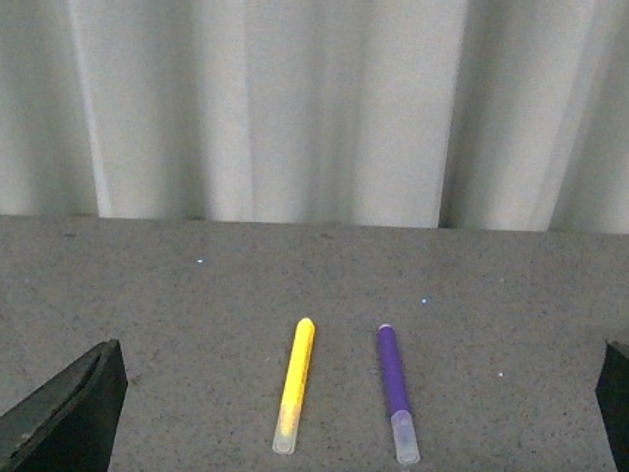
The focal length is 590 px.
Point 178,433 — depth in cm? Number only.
40.8

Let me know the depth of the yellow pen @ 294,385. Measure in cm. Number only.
44.0

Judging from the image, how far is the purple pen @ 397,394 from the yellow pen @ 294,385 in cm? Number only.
7.7

